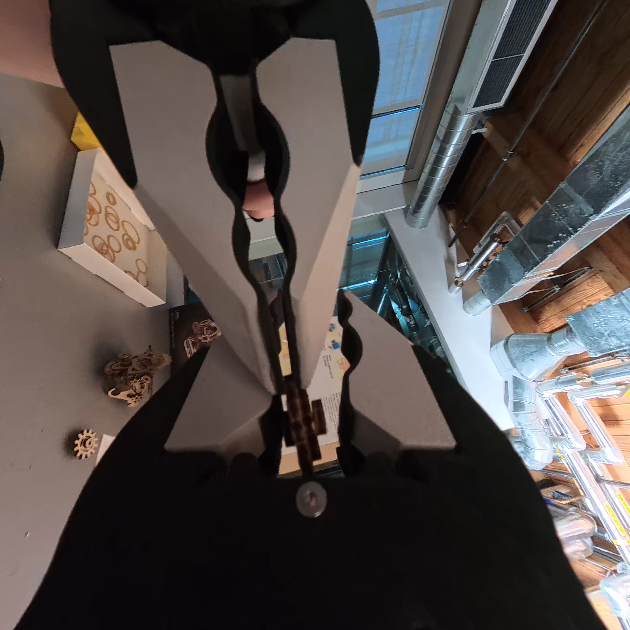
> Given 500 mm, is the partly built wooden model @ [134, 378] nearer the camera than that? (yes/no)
yes
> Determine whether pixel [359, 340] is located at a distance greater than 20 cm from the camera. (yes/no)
no
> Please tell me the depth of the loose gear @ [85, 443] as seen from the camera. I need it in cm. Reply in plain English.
The camera sees the loose gear @ [85, 443] at a depth of 28.6 cm.
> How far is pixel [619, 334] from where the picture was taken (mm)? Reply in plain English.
From the viewpoint of this photo, pixel [619, 334] is 1617 mm away.
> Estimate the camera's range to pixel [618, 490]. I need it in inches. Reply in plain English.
The depth of pixel [618, 490] is 84.0 in.
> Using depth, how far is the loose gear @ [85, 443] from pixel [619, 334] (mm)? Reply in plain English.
Going straight from the loose gear @ [85, 443] to pixel [619, 334] covers 2495 mm.
